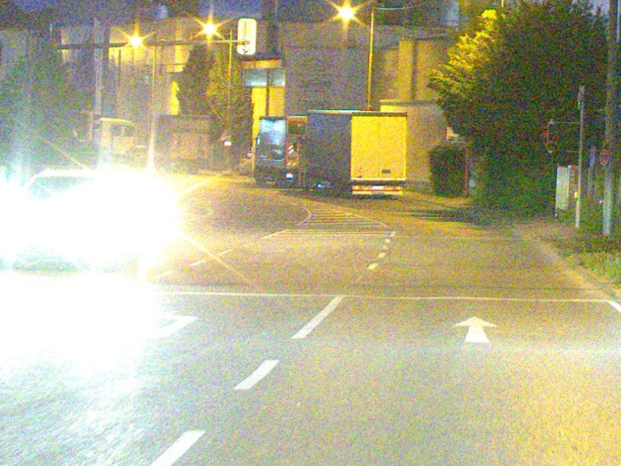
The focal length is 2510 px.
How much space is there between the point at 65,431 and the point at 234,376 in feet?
14.1

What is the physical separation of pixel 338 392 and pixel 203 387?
1.05 m

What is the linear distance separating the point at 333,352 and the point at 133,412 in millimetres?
6064

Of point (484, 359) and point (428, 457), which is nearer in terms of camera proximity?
point (428, 457)

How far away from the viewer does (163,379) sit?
1930cm

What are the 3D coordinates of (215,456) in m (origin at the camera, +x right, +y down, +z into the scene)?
(-0.52, 1.22, 13.83)

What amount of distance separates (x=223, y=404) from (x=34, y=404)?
1268 millimetres

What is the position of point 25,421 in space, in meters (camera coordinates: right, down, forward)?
(-1.79, 1.18, 15.92)

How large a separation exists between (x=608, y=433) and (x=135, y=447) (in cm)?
313

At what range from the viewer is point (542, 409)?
17.0 metres

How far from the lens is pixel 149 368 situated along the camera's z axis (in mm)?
20084

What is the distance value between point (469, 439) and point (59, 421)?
267 centimetres

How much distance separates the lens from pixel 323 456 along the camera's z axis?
560 inches

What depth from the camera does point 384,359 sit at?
21.8 metres

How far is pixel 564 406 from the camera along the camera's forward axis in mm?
17336

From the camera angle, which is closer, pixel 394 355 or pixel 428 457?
pixel 428 457

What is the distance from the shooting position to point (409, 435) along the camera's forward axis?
605 inches

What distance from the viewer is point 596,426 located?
16.1 metres

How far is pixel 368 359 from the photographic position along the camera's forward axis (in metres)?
21.7

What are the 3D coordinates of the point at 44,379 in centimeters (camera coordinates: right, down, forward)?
(-201, 110, 1917)
